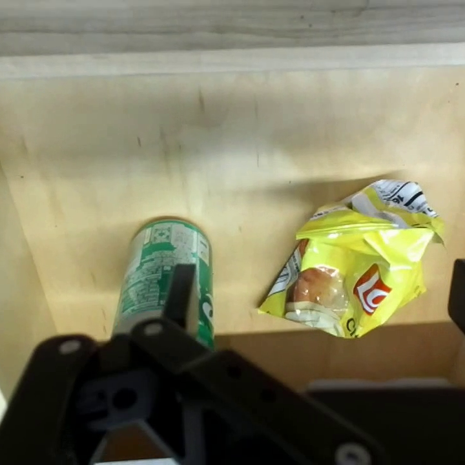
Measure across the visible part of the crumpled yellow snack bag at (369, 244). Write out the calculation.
Physical size ≈ 10.7 cm
Edges: (324, 331), (402, 181)
Apparent size = √((402 - 324)² + (331 - 181)²) = 169 px
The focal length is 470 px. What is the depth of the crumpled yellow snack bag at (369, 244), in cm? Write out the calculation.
Distance from the camera = focal length × physical size / apparent size = 470 × 10.7 / 169 = 29.8 cm
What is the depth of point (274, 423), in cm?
7.9
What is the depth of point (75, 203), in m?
0.312
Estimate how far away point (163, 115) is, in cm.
28.1
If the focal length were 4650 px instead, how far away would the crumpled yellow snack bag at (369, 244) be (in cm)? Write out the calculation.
Distance from the camera = focal length × physical size / apparent size = 4650 × 10.7 / 169 = 294.4 cm
